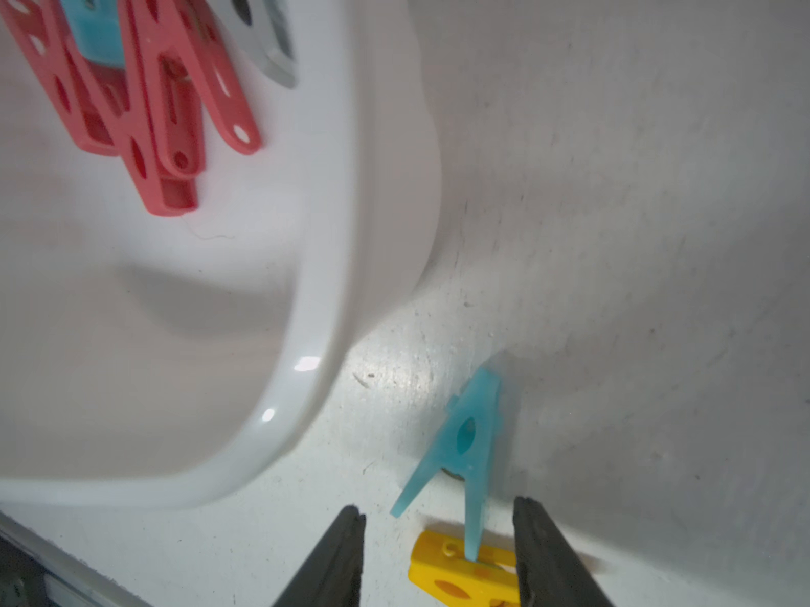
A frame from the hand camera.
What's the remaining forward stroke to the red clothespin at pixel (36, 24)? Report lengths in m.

Around 0.064 m forward.

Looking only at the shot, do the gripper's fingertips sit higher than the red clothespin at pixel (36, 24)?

No.

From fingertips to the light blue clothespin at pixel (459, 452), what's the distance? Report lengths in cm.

It's 2.0 cm.

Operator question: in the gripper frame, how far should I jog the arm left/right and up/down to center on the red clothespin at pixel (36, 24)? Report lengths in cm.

Go 11.4 cm left and 11.4 cm up.

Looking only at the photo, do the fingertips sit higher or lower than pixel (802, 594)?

In the photo, the fingertips appear higher than pixel (802, 594).

